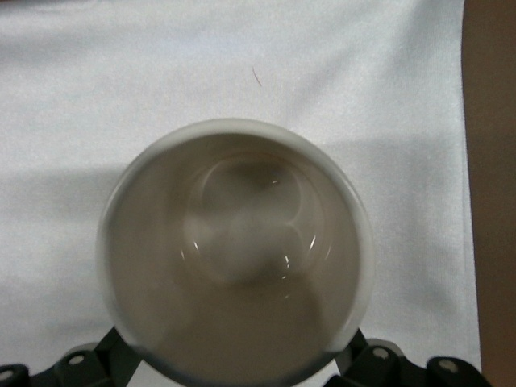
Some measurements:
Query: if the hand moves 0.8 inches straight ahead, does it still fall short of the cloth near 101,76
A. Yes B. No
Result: A
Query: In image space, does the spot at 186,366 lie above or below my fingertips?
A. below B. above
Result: A
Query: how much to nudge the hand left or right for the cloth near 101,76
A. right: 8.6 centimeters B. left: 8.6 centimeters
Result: B
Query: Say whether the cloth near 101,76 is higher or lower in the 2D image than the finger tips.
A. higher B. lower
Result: A
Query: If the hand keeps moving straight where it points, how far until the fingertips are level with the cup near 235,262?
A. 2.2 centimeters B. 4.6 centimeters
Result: A
